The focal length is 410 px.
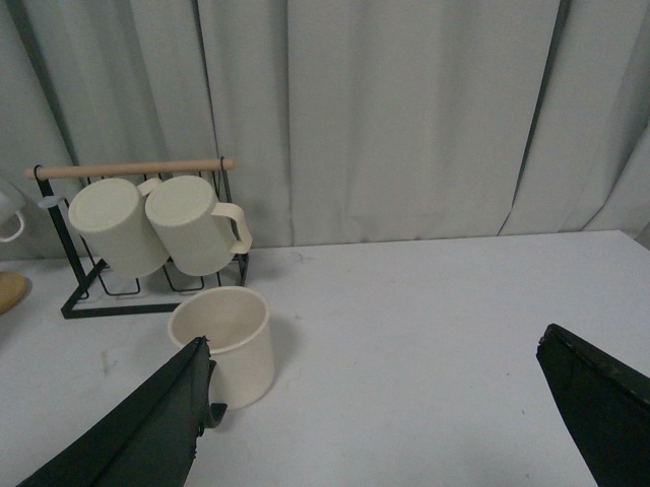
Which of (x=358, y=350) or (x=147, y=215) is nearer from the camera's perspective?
(x=147, y=215)

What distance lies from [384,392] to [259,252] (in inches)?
12.74

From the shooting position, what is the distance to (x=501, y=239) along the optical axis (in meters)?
0.662

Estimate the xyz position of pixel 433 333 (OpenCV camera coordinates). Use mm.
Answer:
(127, 100, 477)

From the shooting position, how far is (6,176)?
1.783 ft

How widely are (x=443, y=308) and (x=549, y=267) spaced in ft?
0.654

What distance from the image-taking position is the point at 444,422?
372 mm

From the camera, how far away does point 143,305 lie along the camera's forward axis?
517mm

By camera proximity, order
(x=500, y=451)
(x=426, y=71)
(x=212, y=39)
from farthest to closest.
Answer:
(x=426, y=71) → (x=212, y=39) → (x=500, y=451)

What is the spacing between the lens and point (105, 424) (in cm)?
7.0

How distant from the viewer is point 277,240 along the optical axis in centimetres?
64.4

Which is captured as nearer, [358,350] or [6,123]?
[358,350]

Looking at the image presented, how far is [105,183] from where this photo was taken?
0.444 m

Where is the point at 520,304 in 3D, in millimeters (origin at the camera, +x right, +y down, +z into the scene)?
(251, 73, 518)

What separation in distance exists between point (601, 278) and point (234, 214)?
50.7cm

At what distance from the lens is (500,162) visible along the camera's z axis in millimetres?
567

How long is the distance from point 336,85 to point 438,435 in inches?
15.74

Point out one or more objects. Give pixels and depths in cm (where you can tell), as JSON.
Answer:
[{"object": "white table", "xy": [427, 336], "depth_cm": 47.2}, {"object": "cup", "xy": [224, 340]}]
